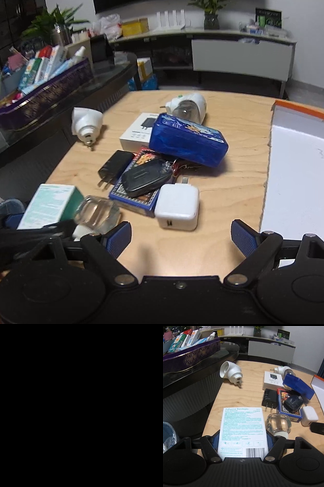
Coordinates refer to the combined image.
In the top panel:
Pixel [119, 242] or the orange-rimmed box lid at [322, 182], which one's closer?
pixel [119, 242]
Pixel [61, 140] or the white USB charger at [177, 206], which one's closer?
the white USB charger at [177, 206]
Pixel [267, 76] or pixel [80, 121], which one's closer?
pixel [80, 121]
Pixel [138, 30] or pixel [279, 122], which one's closer?
pixel [279, 122]
Tell me the distance from the camera to pixel [309, 272].
about 4.4 cm
